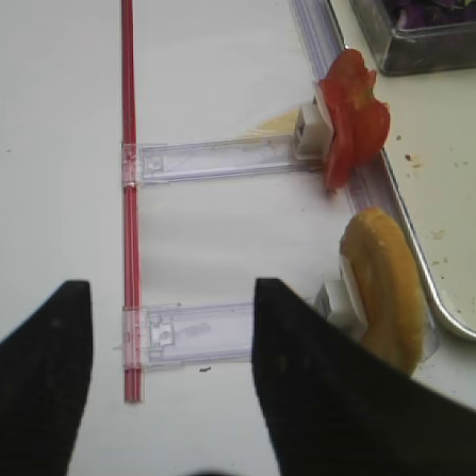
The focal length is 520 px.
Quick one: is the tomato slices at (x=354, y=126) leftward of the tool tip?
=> Nope.
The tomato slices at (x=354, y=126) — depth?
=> I'd estimate 35.6 centimeters.
